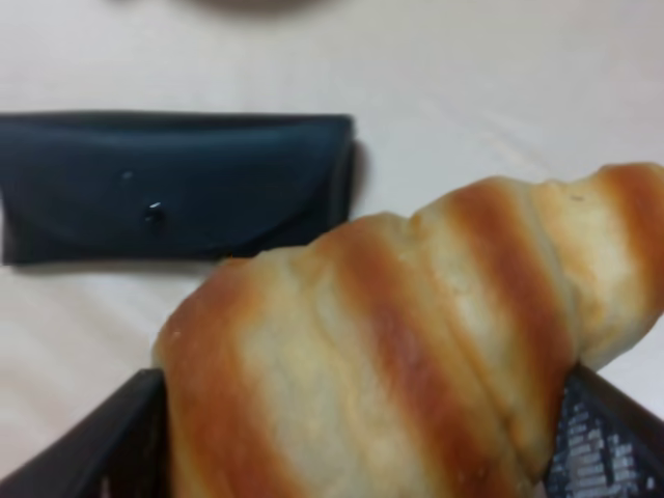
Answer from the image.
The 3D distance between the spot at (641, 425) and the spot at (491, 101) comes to 24.9 cm.
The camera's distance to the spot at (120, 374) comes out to 29.9 cm.
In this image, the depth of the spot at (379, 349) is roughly 9.1 cm.
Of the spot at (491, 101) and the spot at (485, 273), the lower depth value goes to the spot at (485, 273).
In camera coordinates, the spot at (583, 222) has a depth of 10.9 cm.
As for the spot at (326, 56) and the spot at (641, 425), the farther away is the spot at (326, 56).
